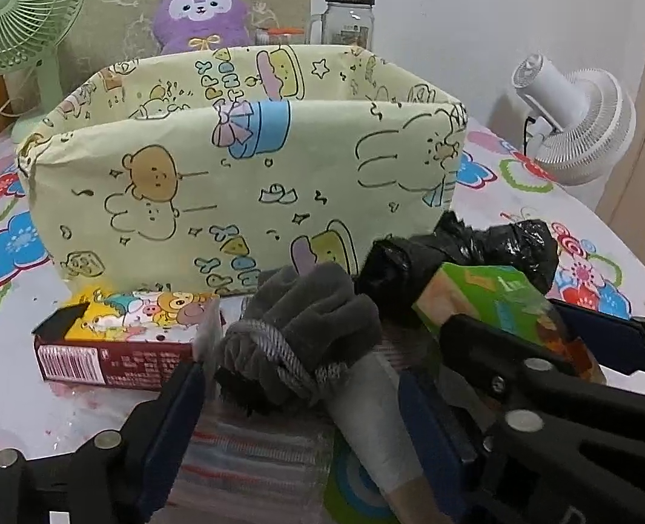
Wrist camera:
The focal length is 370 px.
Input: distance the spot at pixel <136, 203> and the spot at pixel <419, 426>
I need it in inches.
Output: That's roughly 5.0 inches.
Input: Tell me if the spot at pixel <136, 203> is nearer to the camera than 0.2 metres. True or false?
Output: true
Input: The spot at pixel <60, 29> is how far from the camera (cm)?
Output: It's roughly 29.9 centimetres from the lens.
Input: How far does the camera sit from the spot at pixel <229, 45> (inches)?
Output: I'd estimate 17.2 inches.
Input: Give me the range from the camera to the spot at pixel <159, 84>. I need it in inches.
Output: It's roughly 9.1 inches from the lens.
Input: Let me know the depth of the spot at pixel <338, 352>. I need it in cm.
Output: Close to 12.5 centimetres.
